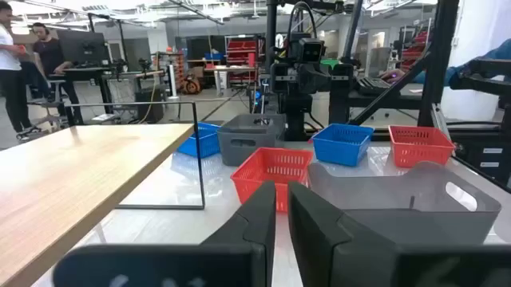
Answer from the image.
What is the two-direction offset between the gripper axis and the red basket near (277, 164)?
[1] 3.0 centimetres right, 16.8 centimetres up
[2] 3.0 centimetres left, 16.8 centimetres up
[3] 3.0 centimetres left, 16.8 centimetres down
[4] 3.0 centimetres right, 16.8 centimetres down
4
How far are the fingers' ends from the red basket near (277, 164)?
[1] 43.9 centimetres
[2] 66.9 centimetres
1
